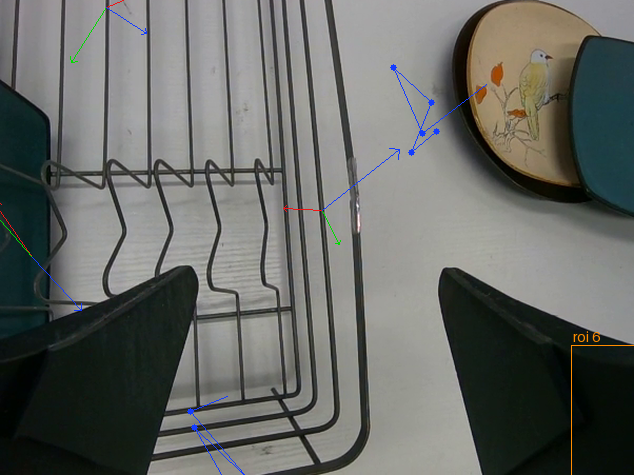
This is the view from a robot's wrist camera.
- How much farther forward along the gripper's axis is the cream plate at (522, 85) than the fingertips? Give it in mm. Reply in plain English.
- The cream plate at (522, 85) is 290 millimetres ahead.
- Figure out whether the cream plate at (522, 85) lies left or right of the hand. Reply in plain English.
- That's right.
